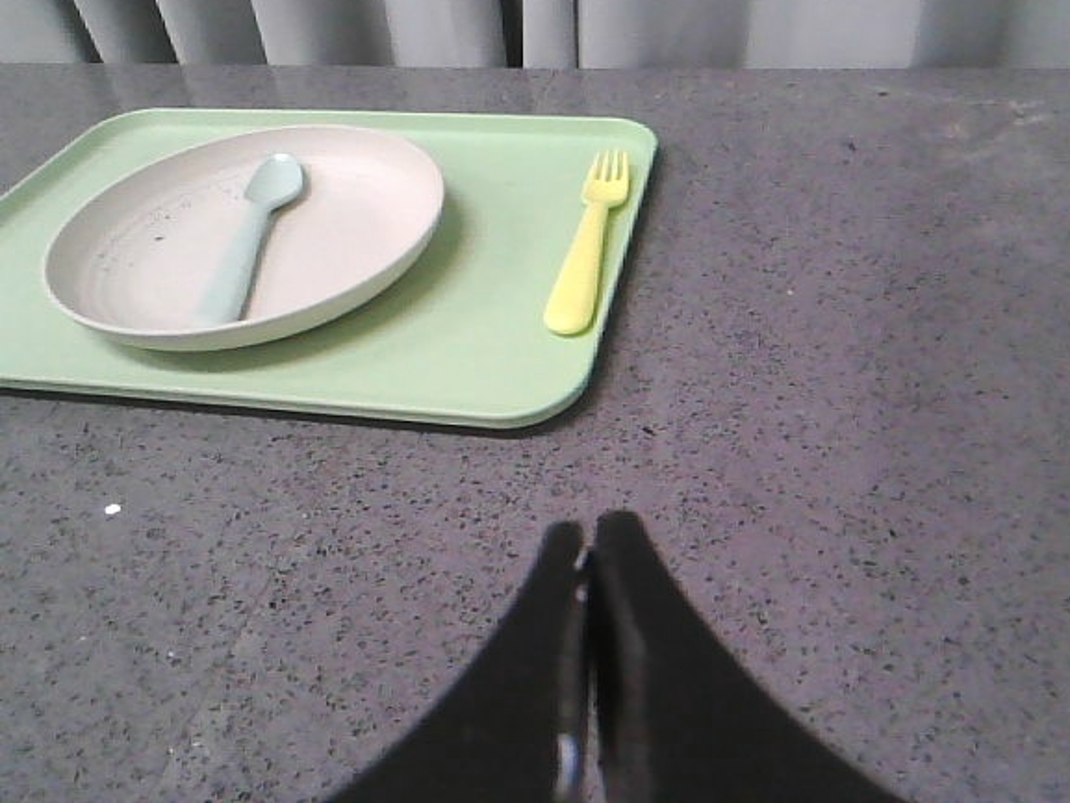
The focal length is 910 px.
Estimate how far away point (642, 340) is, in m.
0.412
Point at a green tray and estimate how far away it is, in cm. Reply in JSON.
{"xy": [451, 347], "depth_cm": 41.4}
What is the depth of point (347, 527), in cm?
34.0
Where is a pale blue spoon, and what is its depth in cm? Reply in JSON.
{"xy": [279, 182], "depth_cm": 52.4}
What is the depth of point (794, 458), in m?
0.349
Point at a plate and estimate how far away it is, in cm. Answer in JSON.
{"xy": [130, 266], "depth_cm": 47.7}
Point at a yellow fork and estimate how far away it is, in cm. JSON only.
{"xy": [570, 306], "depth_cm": 42.1}
